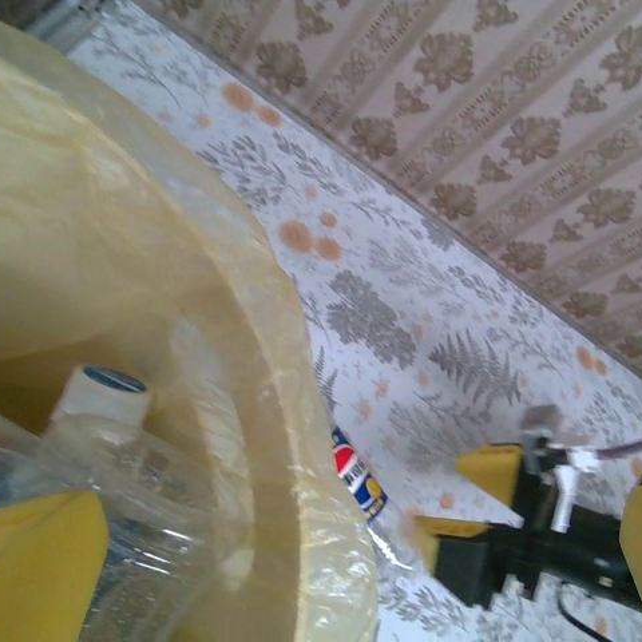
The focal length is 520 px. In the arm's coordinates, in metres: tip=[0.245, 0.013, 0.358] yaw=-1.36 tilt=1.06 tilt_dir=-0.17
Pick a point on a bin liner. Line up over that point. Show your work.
Bin liner: at (82, 240)
Where the gripper would land: (216, 545)
Gap right in the image ~ -0.054 m
Gap up in the image ~ 0.090 m
Image right, in the arm's axes = (cos(yaw), sin(yaw)) = (cos(-1.36), sin(-1.36)) = (0.209, -0.978)
Image up, in the arm's axes = (-sin(yaw), cos(yaw)) = (0.978, 0.209)
Move = gap right * image right + gap up * image up = -0.054 * (0.209, -0.978) + 0.090 * (0.978, 0.209) = (0.077, 0.072) m
Target = tip + move = (0.245, 0.013) + (0.077, 0.072) = (0.322, 0.085) m
Distance to move = sqrt(0.077**2 + 0.072**2) = 0.105 m
Lined up before moving (within 0.02 m)? 0.105 >= 0.02, so no
